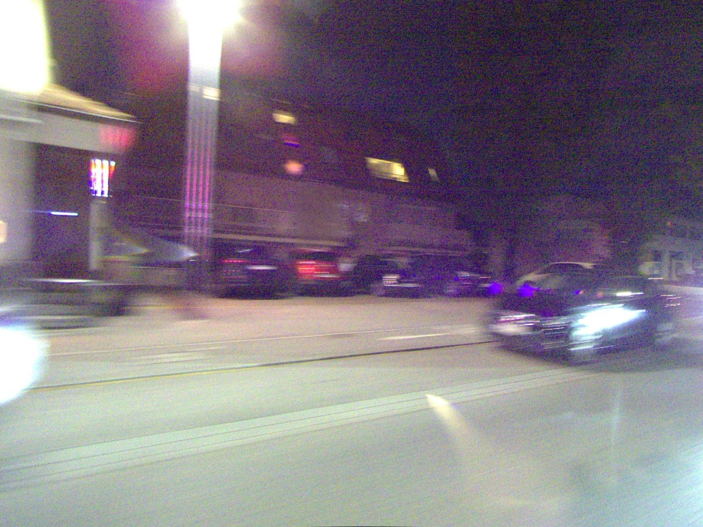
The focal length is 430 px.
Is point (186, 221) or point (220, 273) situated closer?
point (220, 273)

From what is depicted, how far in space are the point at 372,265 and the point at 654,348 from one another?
8985 mm

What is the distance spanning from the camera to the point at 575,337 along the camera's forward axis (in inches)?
257

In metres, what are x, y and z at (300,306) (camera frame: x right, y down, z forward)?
(-1.26, 1.03, 10.85)

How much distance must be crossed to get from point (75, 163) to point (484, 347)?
10.2 meters

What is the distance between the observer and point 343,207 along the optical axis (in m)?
23.5

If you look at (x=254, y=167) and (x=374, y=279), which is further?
(x=254, y=167)

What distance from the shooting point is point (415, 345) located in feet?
23.8

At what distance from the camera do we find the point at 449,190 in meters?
26.7

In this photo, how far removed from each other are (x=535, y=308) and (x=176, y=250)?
1363 centimetres

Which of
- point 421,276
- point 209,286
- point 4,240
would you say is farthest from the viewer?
point 421,276

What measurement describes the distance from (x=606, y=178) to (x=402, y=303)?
557 inches

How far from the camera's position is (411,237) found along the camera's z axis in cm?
2383

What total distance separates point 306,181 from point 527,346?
17288mm

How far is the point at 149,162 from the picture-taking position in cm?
2031

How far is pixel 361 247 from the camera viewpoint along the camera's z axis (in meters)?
24.0

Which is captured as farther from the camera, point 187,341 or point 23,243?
point 23,243

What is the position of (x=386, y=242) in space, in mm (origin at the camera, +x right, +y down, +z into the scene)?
(1981, -1151, 24205)

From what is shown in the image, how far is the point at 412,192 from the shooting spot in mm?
25023

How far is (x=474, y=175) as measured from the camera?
21.4 meters

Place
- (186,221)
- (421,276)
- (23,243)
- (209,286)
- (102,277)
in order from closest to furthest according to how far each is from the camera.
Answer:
(102,277) → (23,243) → (209,286) → (421,276) → (186,221)

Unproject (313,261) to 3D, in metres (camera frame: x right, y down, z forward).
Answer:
(-1.20, -0.06, 13.80)

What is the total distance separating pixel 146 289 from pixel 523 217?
52.7 ft
